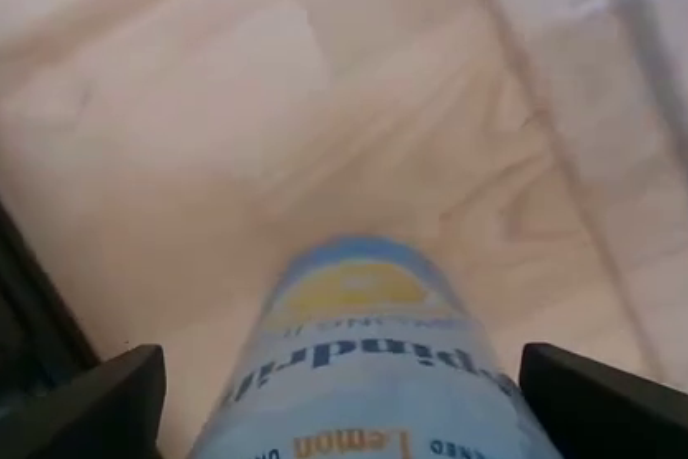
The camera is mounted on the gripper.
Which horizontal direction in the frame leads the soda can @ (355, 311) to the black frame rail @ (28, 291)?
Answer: left
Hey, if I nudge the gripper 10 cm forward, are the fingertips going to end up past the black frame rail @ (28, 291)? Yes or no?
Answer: Yes.
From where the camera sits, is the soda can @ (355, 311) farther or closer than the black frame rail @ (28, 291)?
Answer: closer
